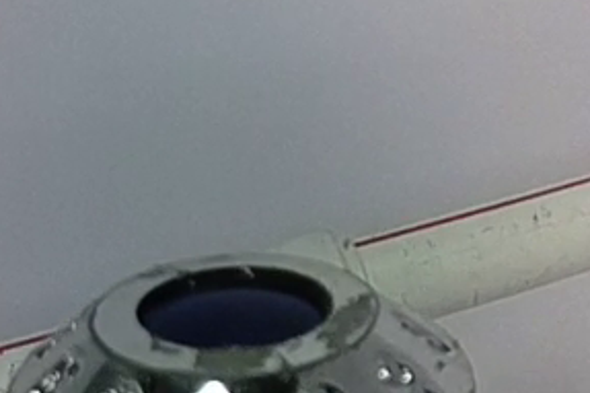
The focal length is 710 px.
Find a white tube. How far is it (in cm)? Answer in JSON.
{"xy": [471, 258], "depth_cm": 16.7}
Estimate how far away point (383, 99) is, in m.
0.486
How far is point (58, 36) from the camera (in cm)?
50.0
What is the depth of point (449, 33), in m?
0.460
